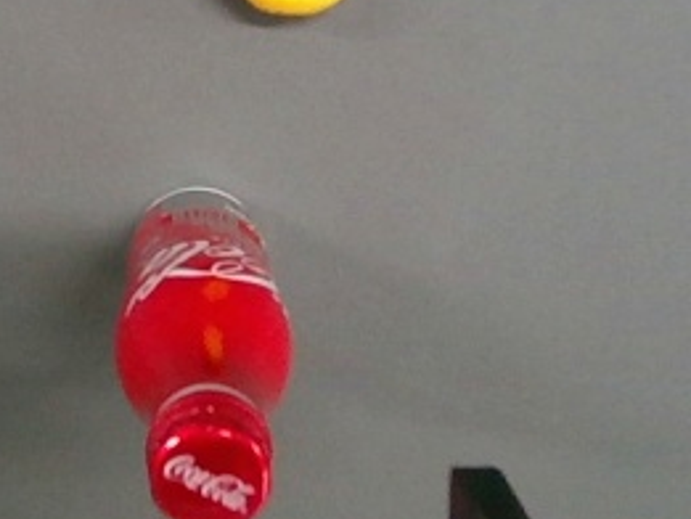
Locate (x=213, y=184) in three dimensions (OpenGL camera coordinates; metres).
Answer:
(-0.052, 0.029, -0.395)

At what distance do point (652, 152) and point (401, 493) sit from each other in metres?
0.173

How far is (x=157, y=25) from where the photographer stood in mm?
374

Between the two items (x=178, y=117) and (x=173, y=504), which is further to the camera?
(x=178, y=117)

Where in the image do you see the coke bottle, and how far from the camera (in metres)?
(202, 369), 0.258 metres

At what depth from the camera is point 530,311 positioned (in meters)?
0.433

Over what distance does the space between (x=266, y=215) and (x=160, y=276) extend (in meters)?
0.115

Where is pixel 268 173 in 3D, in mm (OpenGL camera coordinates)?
(-30, 34, -397)

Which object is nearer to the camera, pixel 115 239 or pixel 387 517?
pixel 115 239

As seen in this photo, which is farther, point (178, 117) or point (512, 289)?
point (512, 289)

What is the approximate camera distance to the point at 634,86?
41.5 cm

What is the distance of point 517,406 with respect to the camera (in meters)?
0.443

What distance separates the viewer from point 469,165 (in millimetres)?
411

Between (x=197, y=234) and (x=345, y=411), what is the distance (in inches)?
5.22

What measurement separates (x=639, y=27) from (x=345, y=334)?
16.7 centimetres

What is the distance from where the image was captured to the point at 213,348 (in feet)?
0.869

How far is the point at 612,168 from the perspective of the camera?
0.423m

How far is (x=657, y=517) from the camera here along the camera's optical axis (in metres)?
0.469
